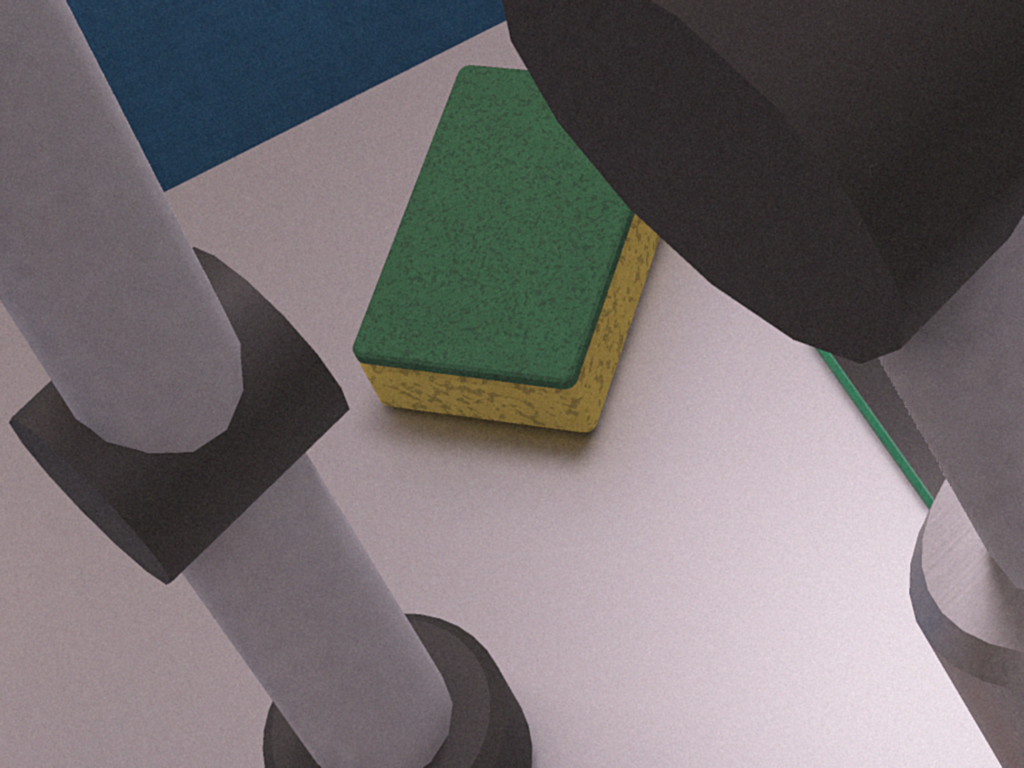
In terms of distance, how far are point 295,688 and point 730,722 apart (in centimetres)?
13.9

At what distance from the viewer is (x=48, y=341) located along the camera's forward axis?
2.238ft

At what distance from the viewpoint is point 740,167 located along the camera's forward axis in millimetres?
307

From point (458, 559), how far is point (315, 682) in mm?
134

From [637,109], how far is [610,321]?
0.65 m

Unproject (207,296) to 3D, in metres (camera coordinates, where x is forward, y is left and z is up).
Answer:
(0.705, 0.068, 0.020)

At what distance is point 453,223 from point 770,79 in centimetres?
69.5

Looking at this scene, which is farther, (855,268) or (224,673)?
(224,673)

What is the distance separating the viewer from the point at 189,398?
713 mm

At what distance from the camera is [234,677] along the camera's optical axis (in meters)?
0.95

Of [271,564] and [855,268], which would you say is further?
[271,564]

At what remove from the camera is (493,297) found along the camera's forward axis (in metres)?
0.96

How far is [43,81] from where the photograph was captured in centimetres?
60.4

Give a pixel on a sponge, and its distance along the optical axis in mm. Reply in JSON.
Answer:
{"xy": [505, 269], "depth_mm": 967}

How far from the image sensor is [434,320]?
0.96 meters

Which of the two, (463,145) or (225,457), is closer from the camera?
(225,457)

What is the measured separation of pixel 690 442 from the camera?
95.3cm

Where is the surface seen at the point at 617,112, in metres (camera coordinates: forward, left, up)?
(0.322, -0.011, 0.028)
